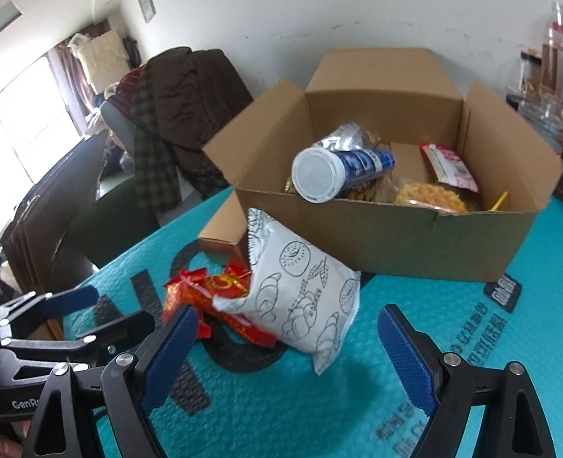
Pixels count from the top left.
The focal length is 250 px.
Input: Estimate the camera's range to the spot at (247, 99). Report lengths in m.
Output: 0.770
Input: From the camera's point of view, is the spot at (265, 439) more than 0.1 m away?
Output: yes
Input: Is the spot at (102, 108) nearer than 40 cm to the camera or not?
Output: no
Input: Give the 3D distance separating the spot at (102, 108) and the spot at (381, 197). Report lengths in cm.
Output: 75.9
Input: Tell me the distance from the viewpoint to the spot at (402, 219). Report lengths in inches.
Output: 5.7
